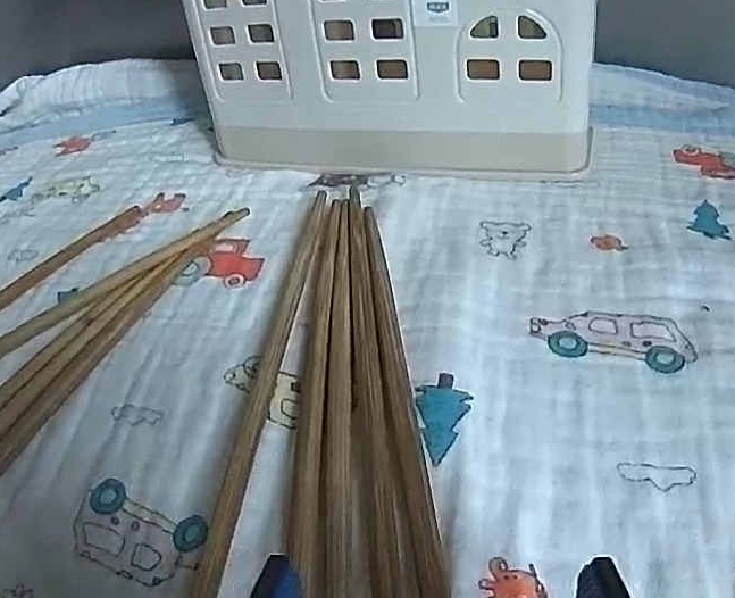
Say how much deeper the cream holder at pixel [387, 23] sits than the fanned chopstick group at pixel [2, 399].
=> 4.8 centimeters
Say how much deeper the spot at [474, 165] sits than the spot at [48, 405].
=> 8.6 centimeters
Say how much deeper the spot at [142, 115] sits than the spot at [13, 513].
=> 24.3 centimeters
